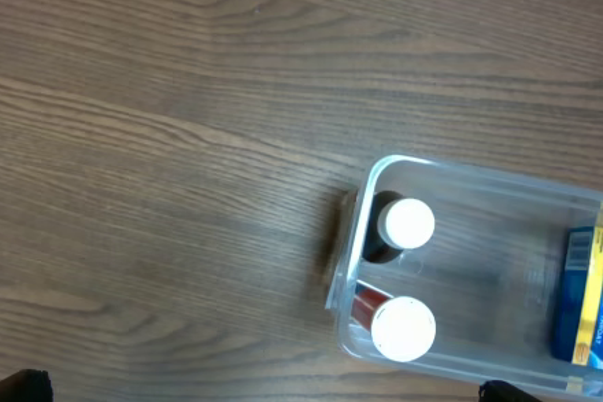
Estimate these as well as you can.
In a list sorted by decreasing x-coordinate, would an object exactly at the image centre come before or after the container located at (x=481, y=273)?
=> After.
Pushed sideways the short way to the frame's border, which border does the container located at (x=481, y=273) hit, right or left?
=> Right.
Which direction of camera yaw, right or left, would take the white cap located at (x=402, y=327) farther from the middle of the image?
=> Left.
